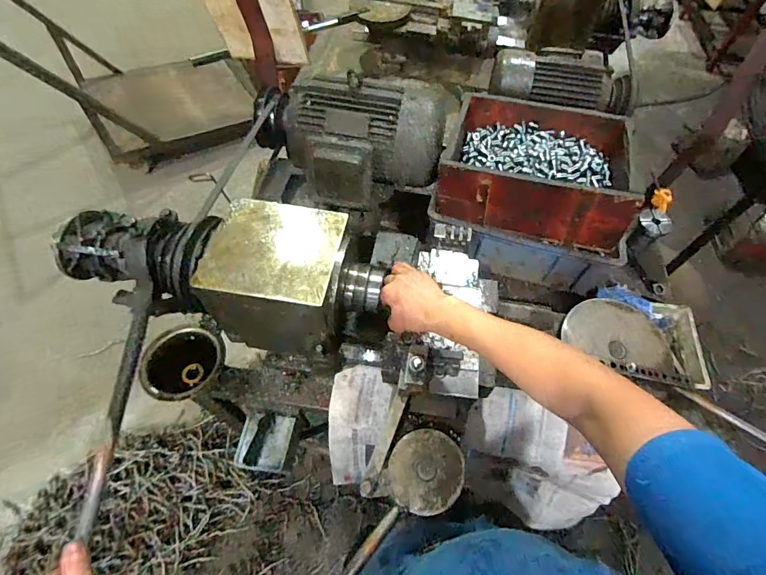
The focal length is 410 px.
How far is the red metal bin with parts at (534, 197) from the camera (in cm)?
82.7
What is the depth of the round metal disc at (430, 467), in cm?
54.1
